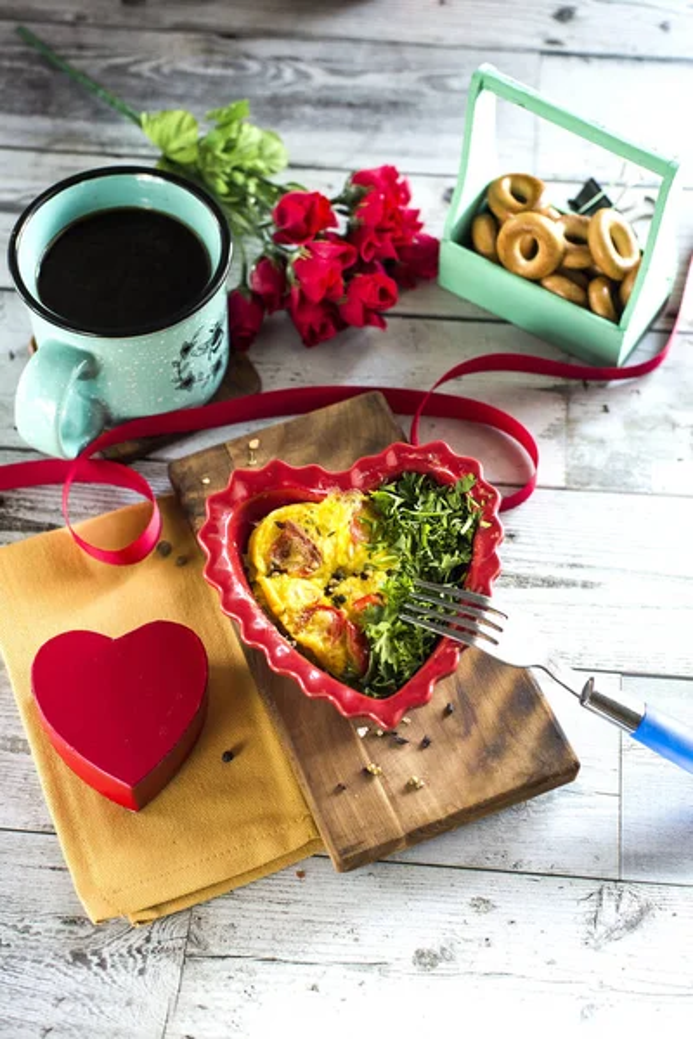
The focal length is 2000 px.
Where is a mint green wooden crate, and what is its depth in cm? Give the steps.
Location: (529, 293)
Edges: (470, 85), (626, 355)
Size in pixels = sqrt((626 - 470)^2 + (355 - 85)^2) = 312 px
Physical size: about 15.5 cm
Depth = focal length * physical size / size in pixels = 2000 * 15.5 / 312 = 99.4 cm
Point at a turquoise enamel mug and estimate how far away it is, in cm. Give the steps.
Location: (127, 357)
Edges: (75, 454), (151, 170)
Size in pixels = sqrt((151 - 75)^2 + (454 - 170)^2) = 294 px
Physical size: about 13.6 cm
Depth = focal length * physical size / size in pixels = 2000 * 13.6 / 294 = 92.5 cm
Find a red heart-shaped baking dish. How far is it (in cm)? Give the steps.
Location: (314, 487)
Edges: (207, 556), (498, 567)
Size in pixels = sqrt((498 - 207)^2 + (567 - 556)^2) = 291 px
Physical size: about 12.7 cm
Depth = focal length * physical size / size in pixels = 2000 * 12.7 / 291 = 87.3 cm
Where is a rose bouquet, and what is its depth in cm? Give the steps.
Location: (288, 220)
Edges: (21, 26), (395, 300)
Size in pixels = sqrt((395 - 21)^2 + (300 - 26)^2) = 464 px
Physical size: about 23.0 cm
Depth = focal length * physical size / size in pixels = 2000 * 23.0 / 464 = 99.1 cm
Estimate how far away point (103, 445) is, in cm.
96.7
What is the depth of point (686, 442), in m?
0.992
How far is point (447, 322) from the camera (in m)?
1.029
